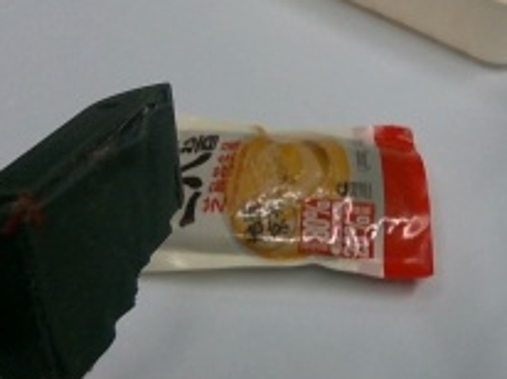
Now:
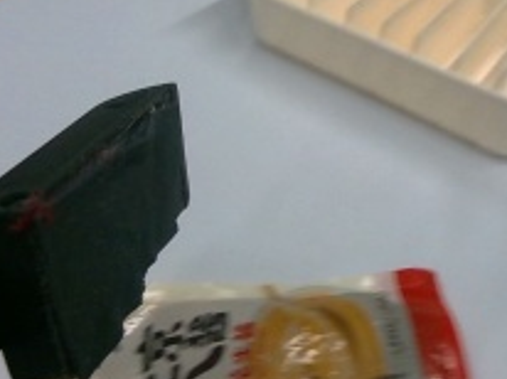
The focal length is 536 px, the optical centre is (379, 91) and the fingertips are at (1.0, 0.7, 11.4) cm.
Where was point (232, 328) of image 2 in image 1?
[220, 144]
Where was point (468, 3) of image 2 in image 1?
out of view
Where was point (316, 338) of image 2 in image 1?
[292, 153]
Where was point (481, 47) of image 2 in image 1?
out of view
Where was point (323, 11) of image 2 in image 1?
out of view
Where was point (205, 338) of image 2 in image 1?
[198, 148]
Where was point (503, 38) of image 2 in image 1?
out of view
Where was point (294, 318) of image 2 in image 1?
[275, 142]
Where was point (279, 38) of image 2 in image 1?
out of view
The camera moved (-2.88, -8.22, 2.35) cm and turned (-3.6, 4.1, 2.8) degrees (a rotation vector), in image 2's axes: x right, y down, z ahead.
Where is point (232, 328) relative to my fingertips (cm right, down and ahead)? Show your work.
In image 1: (220, 144)
Lens distortion: small
With the camera's turn undone = (220, 144) rotated by (3.6, -4.1, -2.8) degrees = (180, 120)
Disparity in y = 120 - 328 = -208 px
Pixels from centre = 120 - 91 = 29 px
Depth = (focal length * move down - pixels from centre * move ahead) / disparity = (536 * (-8.22) - 29 * 2.35) / (-208) = (-4405.92 - 68.15) / (-208) = -4474.07 / (-208) = 21.5 cm
Right of the camera = (x - centre x) * depth / focal length = (232 - 379) * 21.5 / 536 = -5.9 cm
Down from the camera = (y - centre y) * depth / focal length = (328 - 91) * 21.5 / 536 = 9.5 cm
From the fingertips = (right, down, depth) - fingertips = (-5.9, 9.5, 21.5) - (1.0, 0.7, 11.4) = (-6.9, 8.8, 10.1) cm
Between the fingers? no
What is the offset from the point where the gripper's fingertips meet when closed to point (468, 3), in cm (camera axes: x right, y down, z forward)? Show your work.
In image 1: out of view, so can't triangulate
Estimated depth ~ 36.6 cm
Right of the camera = (x - centre x) * depth / focal length = (468 - 379) * 36.6 / 536 = 6.1 cm
Down from the camera = (y - centre y) * depth / focal length = (3 - 91) * 36.6 / 536 = -6.0 cm
From the fingertips = (right, down, depth) - fingertips = (6.1, -6.0, 36.6) - (1.0, 0.7, 11.4) = (5.1, -6.7, 25.2) cm
Between the fingers? no
